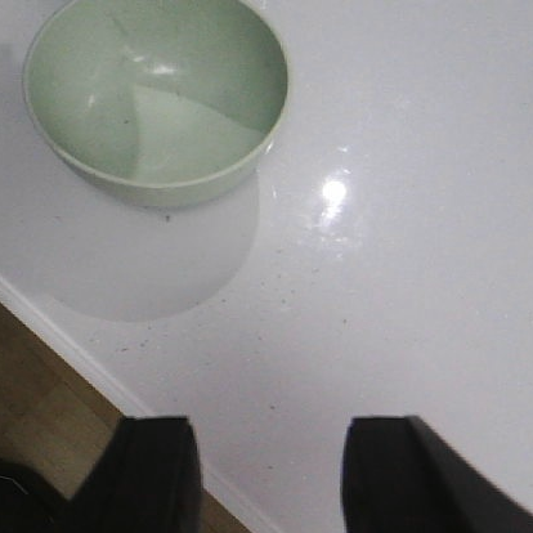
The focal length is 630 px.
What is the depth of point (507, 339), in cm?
34.3
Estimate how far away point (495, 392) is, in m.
0.331
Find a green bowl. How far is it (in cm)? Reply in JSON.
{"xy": [155, 95], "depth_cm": 37.3}
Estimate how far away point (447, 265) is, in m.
0.358
